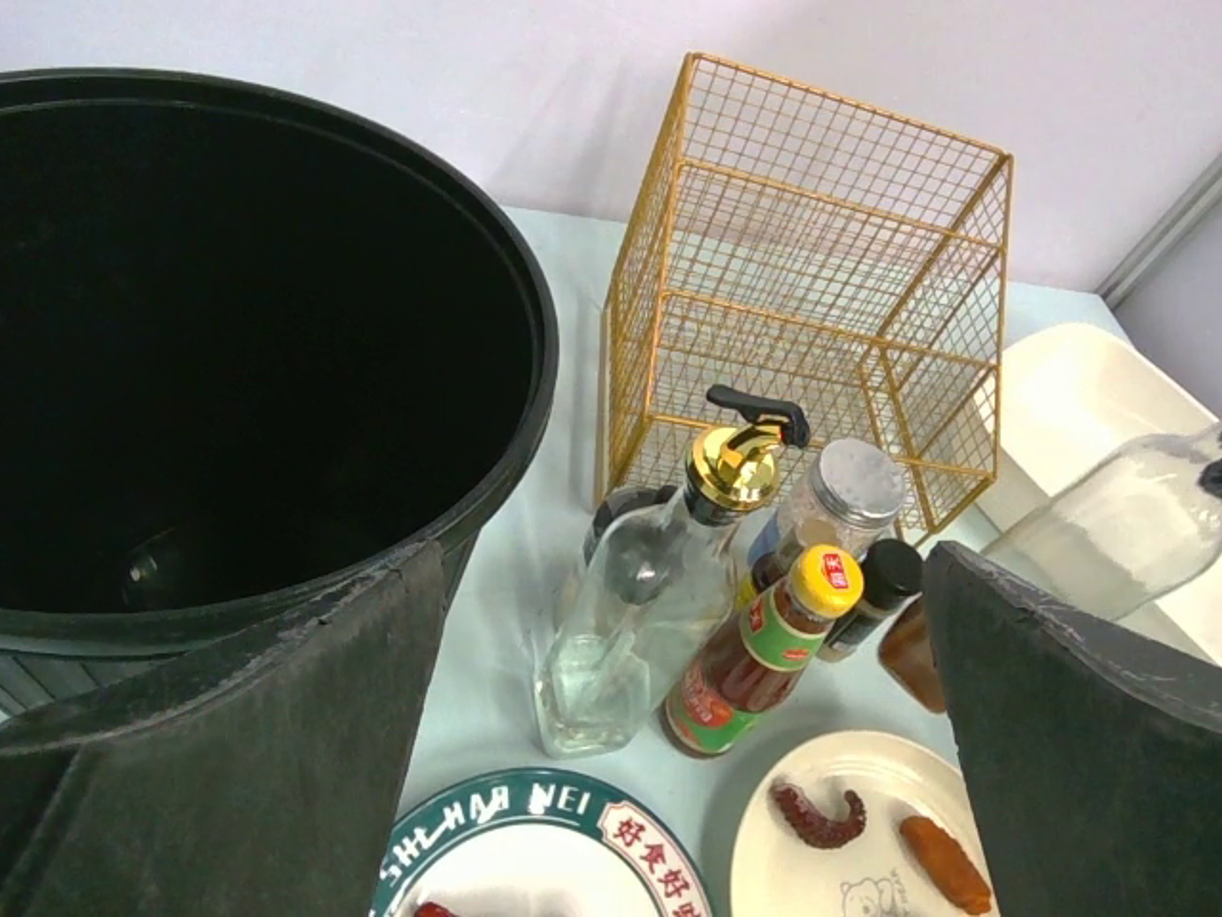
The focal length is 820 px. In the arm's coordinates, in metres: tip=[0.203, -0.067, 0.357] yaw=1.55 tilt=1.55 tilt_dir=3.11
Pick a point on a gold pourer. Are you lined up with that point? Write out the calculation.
Gold pourer: at (734, 472)
Where the gripper would land if it went straight down: (476, 915)
Gap right in the image ≈ 0.050 m
Gap up in the image ≈ 0.105 m
Image right, in the arm's axes = (cos(yaw), sin(yaw)) = (cos(1.55), sin(1.55)) = (0.021, 1.000)
Image up, in the arm's axes = (-sin(yaw), cos(yaw)) = (-1.000, 0.021)
Move = gap right × image right + gap up × image up = 0.050 × (0.021, 1.000) + 0.105 × (-1.000, 0.021) = (-0.104, 0.052) m
New position = tip + move = (0.203, -0.067) + (-0.104, 0.052) = (0.099, -0.015) m
Distance to move = √((-0.104)² + 0.052²) = 0.116 m
Lined up (within 0.02 m)? 0.116 ≥ 0.02, so no
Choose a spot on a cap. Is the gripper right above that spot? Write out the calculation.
Cap: at (823, 577)
Where the gripper would land if it went straight down: (476, 915)
Gap right in the image ≈ 0.119 m
Gap up in the image ≈ 0.113 m
Image right, in the arm's axes = (cos(yaw), sin(yaw)) = (cos(1.55), sin(1.55)) = (0.021, 1.000)
Image up, in the arm's axes = (-sin(yaw), cos(yaw)) = (-1.000, 0.021)
Move = gap right × image right + gap up × image up = 0.119 × (0.021, 1.000) + 0.113 × (-1.000, 0.021) = (-0.111, 0.121) m
New position = tip + move = (0.203, -0.067) + (-0.111, 0.121) = (0.092, 0.054) m
Distance to move = √((-0.111)² + 0.121²) = 0.164 m
Lined up (within 0.02 m)? 0.164 ≥ 0.02, so no
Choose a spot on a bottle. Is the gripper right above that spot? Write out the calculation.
Bottle: at (743, 673)
Where the gripper would land if it went straight down: (476, 915)
Gap right in the image ≈ 0.110 m
Gap up in the image ≈ 0.100 m
Image right, in the arm's axes = (cos(yaw), sin(yaw)) = (cos(1.55), sin(1.55)) = (0.021, 1.000)
Image up, in the arm's axes = (-sin(yaw), cos(yaw)) = (-1.000, 0.021)
Move = gap right × image right + gap up × image up = 0.110 × (0.021, 1.000) + 0.100 × (-1.000, 0.021) = (-0.098, 0.112) m
New position = tip + move = (0.203, -0.067) + (-0.098, 0.112) = (0.105, 0.045) m
Distance to move = √((-0.098)² + 0.112²) = 0.149 m
Lined up (within 0.02 m)? 0.149 ≥ 0.02, so no
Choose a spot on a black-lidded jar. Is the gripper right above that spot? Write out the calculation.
Black-lidded jar: at (890, 564)
Where the gripper would land if it went straight down: (476, 915)
Gap right in the image ≈ 0.214 m
Gap up in the image ≈ 0.188 m
Image right, in the arm's axes = (cos(yaw), sin(yaw)) = (cos(1.55), sin(1.55)) = (0.021, 1.000)
Image up, in the arm's axes = (-sin(yaw), cos(yaw)) = (-1.000, 0.021)
Move = gap right × image right + gap up × image up = 0.214 × (0.021, 1.000) + 0.188 × (-1.000, 0.021) = (-0.184, 0.218) m
New position = tip + move = (0.203, -0.067) + (-0.184, 0.218) = (0.019, 0.151) m
Distance to move = √((-0.184)² + 0.218²) = 0.285 m
Lined up (within 0.02 m)? 0.285 ≥ 0.02, so no
